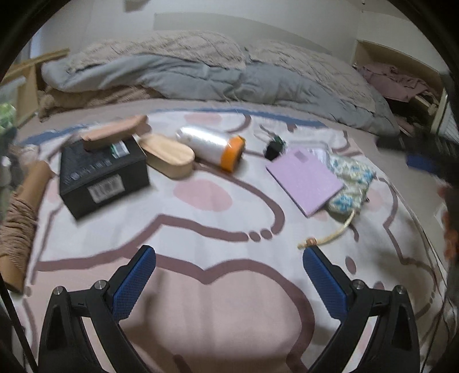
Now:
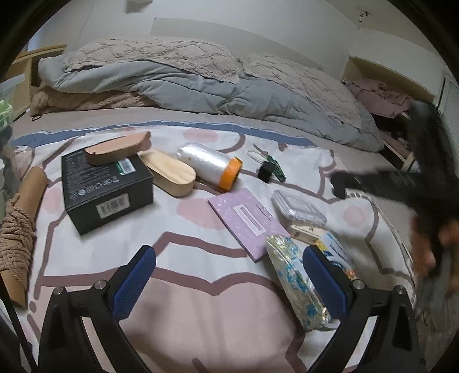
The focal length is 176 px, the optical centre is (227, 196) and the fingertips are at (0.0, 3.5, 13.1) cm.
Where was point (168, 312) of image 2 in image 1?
[163, 300]
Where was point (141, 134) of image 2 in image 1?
[137, 118]
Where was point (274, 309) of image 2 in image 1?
[276, 301]
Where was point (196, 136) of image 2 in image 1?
[199, 120]
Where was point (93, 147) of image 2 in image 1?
[88, 133]
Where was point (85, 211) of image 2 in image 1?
[79, 196]
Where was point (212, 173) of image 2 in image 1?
[212, 152]
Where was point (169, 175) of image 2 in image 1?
[167, 156]
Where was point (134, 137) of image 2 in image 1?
[129, 121]
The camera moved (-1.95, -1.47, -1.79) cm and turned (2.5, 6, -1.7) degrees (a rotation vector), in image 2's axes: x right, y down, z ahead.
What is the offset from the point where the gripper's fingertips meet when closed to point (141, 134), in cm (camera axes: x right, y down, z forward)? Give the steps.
In image 1: (137, 118)
Lens distortion: too large to triangulate
Estimated depth: about 19.0 cm
Right of the camera: about -10.6 cm
Down from the camera: about -7.6 cm
Offset = (right, down, depth) - fingertips = (-10.6, -7.6, 19.0) - (0.0, 3.5, 13.1) = (-10.6, -11.1, 5.9) cm
Would the fingertips close on that exact spot? no
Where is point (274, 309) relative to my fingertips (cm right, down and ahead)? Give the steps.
In image 1: (276, 301)
Lens distortion: too large to triangulate
Estimated depth: about 13.5 cm
Right of the camera: about 4.4 cm
Down from the camera: about 10.4 cm
Offset = (right, down, depth) - fingertips = (4.4, 10.4, 13.5) - (0.0, 3.5, 13.1) = (4.4, 6.9, 0.4) cm
Would the fingertips close on that exact spot? no
